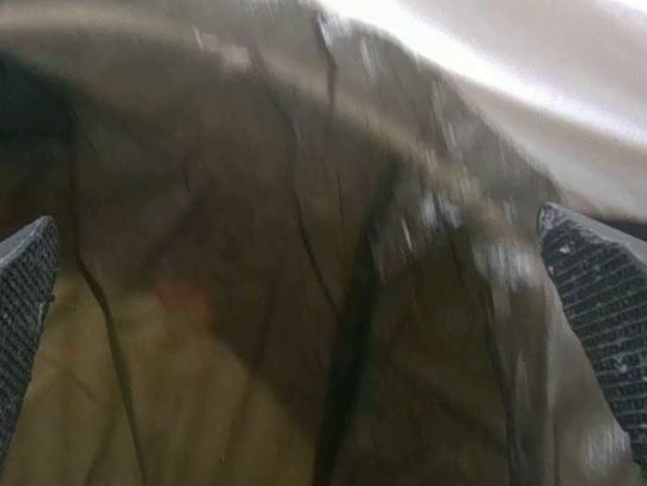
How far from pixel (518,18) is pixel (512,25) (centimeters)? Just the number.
0.5

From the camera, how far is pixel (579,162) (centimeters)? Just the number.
41.7

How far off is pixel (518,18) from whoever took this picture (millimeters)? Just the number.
395

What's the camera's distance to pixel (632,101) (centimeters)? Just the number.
40.5

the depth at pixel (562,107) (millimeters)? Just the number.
407

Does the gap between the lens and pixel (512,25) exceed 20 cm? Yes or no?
yes

